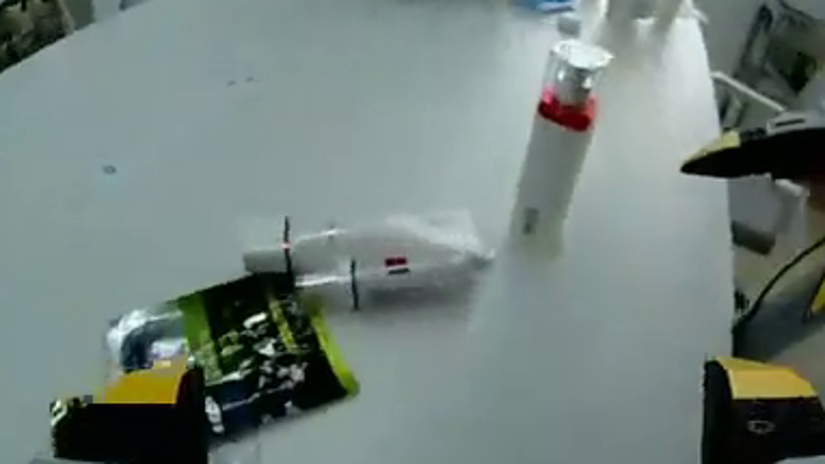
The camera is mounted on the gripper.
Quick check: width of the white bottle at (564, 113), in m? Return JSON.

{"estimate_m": 0.040}

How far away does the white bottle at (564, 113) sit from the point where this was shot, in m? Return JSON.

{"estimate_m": 0.291}

